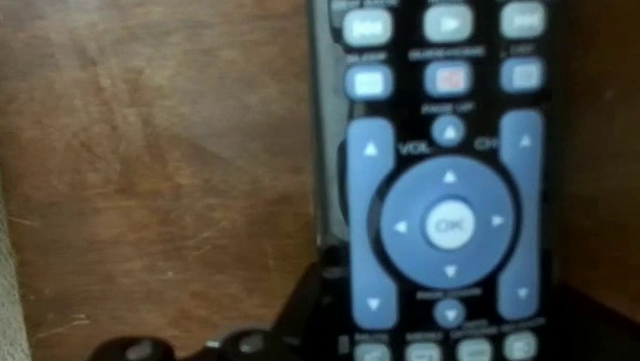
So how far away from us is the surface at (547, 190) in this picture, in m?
Approximately 0.147 m.
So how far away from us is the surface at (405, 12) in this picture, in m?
Approximately 0.139 m.
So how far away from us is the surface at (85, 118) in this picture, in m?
Approximately 0.183 m.
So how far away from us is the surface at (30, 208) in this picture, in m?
Approximately 0.190 m.
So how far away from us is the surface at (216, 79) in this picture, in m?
Approximately 0.177 m.
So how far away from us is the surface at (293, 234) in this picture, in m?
Approximately 0.184 m.
